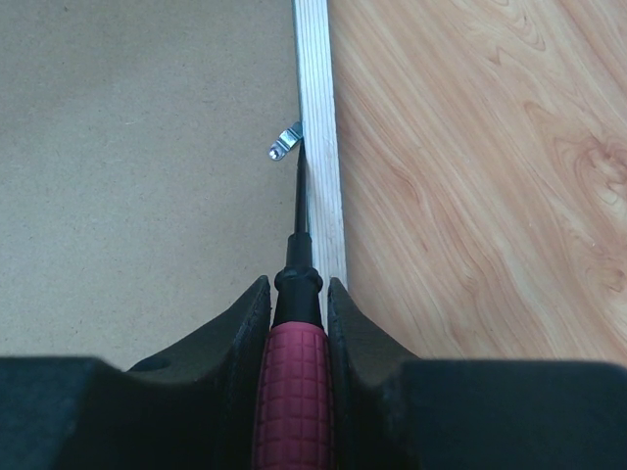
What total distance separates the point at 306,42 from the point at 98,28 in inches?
3.93

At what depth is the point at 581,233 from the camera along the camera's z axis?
8.60 inches

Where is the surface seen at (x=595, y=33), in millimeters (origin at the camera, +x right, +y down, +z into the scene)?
(155, -111, 227)

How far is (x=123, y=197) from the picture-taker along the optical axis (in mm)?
195

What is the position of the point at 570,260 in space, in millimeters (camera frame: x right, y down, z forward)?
(134, 14, 217)

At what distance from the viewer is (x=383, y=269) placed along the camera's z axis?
0.210 metres

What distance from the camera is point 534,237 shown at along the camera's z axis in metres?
0.217

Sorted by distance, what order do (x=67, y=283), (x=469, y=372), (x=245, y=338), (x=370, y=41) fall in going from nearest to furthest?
(x=469, y=372) → (x=245, y=338) → (x=67, y=283) → (x=370, y=41)

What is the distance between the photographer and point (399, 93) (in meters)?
0.217

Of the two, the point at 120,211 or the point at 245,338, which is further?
the point at 120,211

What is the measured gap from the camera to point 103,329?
0.190m

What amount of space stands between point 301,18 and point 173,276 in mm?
138

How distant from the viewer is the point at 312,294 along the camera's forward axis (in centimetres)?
13.6

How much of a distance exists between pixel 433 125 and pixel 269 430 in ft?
0.565

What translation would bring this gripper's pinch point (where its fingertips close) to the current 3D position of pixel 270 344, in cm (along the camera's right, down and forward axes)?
(-0.7, 1.3, -2.9)

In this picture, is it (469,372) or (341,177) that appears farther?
(341,177)

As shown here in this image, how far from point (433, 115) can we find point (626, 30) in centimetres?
12.2

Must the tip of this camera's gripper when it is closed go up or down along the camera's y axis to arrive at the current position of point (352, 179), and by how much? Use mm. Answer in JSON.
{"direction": "up", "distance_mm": 47}

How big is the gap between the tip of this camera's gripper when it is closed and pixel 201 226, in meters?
0.071

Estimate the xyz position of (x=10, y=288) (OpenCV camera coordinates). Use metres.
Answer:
(-0.136, 0.024, 0.188)

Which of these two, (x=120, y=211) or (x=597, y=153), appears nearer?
(x=120, y=211)

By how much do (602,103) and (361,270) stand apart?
161mm

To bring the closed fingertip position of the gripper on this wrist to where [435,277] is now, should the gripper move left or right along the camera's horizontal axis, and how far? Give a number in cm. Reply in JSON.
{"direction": "right", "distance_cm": 6.6}

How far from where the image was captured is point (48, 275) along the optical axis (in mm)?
189

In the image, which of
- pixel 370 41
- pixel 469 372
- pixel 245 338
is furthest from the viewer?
pixel 370 41

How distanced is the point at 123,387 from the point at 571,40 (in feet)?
0.894

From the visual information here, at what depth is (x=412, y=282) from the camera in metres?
0.210
